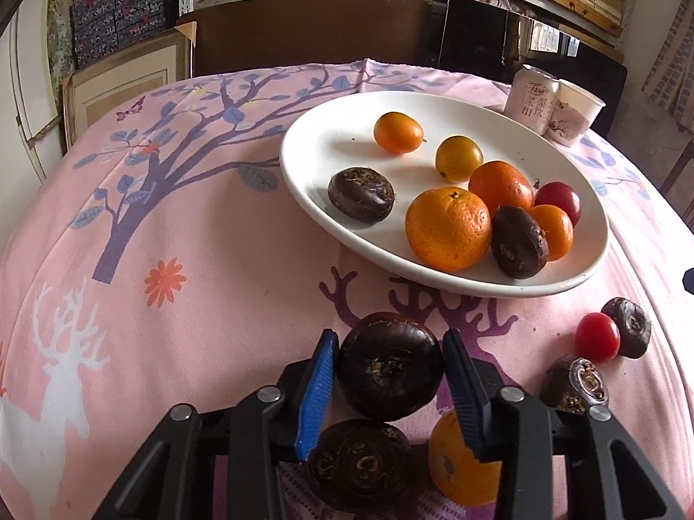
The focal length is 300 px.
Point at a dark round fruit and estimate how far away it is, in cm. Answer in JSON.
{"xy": [390, 372], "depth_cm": 10.4}
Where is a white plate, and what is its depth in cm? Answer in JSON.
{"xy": [324, 137], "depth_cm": 23.1}
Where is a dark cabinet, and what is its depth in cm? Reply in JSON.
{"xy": [314, 34], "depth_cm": 77.5}
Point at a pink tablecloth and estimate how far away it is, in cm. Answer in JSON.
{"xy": [206, 245], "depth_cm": 16.5}
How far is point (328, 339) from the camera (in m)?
0.110
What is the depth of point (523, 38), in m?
1.838
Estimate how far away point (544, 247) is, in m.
0.142
